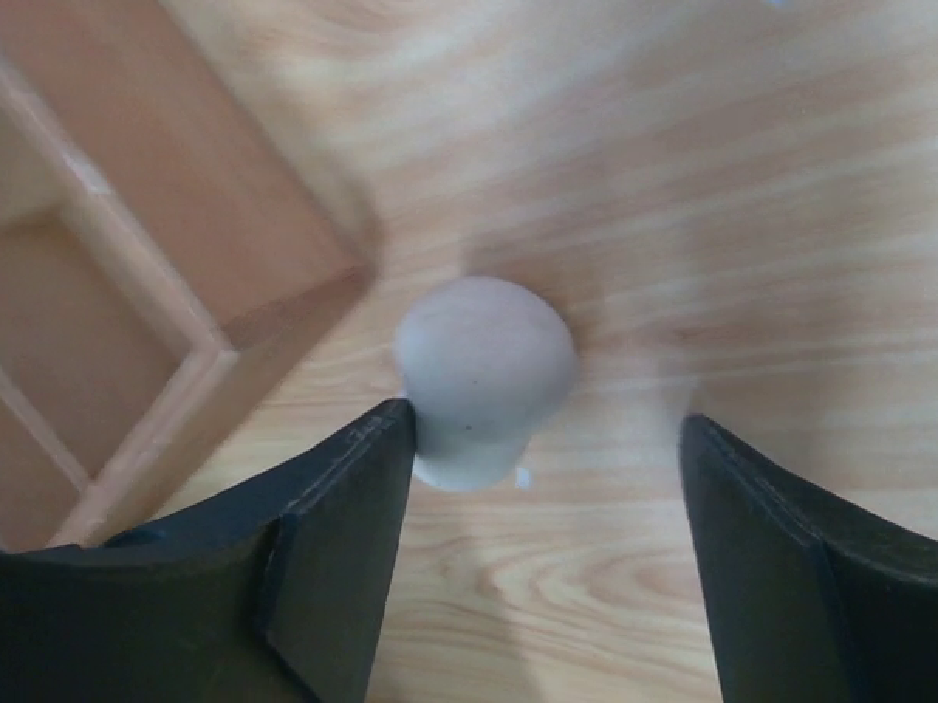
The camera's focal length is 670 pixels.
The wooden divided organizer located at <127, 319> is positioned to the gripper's left.
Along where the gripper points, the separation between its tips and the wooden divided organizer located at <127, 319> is 5.7 centimeters.
